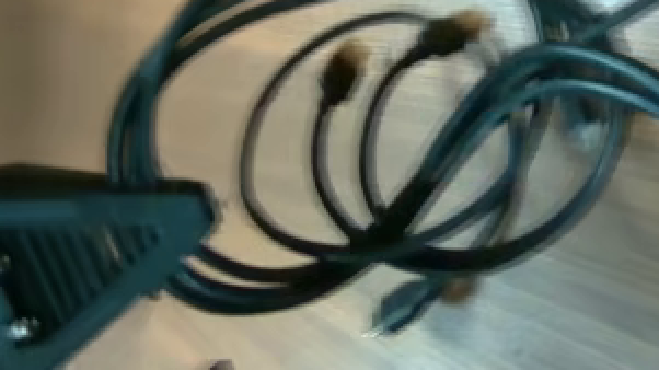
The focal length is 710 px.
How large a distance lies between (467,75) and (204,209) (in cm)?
16.0

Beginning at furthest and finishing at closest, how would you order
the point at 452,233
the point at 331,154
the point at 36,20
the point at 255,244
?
the point at 36,20 > the point at 255,244 > the point at 331,154 > the point at 452,233

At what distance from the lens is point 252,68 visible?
0.476m

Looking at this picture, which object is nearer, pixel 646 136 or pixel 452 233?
pixel 646 136

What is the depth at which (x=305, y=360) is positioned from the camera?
462 mm

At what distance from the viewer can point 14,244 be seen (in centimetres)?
21.8

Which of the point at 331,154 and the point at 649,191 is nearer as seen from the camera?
the point at 649,191

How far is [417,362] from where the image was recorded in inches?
14.87

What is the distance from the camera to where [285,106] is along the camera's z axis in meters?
0.450

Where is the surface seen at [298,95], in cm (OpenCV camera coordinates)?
(-1.7, -5.5, 43.6)

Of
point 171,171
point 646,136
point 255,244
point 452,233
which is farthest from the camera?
point 171,171

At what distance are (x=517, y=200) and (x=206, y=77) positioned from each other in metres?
0.287

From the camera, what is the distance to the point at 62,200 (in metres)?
0.215

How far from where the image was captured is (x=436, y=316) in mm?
362

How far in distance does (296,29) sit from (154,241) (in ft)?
0.791

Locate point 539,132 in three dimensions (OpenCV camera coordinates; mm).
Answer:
(91, -23, 298)

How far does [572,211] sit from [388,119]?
12.2 cm

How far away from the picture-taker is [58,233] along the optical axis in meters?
0.218

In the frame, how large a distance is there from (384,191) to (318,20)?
11.0 centimetres

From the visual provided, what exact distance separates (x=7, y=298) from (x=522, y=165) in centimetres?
20.2

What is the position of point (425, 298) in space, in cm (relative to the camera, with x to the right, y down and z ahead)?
(5.0, 5.8, 36.0)

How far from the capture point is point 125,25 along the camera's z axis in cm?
62.8

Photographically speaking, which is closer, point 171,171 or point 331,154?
point 331,154
